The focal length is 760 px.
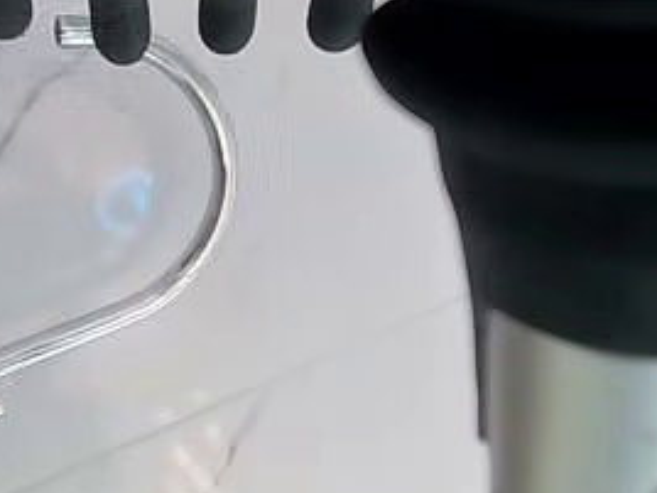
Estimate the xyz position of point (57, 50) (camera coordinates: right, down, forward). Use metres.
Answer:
(-0.214, -0.155, 0.573)

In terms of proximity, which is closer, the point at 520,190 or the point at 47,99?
the point at 520,190

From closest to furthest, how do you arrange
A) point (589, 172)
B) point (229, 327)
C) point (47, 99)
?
point (589, 172) → point (47, 99) → point (229, 327)

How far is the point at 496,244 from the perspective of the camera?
65mm

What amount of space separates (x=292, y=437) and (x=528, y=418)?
0.653 meters

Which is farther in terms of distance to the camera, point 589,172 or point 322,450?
point 322,450

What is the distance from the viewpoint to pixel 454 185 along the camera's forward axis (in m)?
0.067

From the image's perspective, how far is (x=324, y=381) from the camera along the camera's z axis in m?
0.711

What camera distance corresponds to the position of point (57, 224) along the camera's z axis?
0.589 meters

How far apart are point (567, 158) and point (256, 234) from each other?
0.612 metres

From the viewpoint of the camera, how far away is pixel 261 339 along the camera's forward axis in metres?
0.678

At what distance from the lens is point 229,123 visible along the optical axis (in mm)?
640

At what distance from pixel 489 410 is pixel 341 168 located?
0.621 meters

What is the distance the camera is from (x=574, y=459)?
0.072 metres

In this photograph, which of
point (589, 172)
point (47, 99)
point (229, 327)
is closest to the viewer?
point (589, 172)

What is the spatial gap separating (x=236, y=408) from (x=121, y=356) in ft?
0.379

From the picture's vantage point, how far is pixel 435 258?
74.6 centimetres

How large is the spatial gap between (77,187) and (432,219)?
0.335m

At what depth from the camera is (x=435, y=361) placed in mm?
761

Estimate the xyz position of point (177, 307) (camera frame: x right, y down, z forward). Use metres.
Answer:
(-0.129, 0.053, 0.641)

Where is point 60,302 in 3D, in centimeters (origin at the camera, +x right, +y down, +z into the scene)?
(-21.7, 4.6, 59.7)

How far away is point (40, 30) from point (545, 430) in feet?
1.910
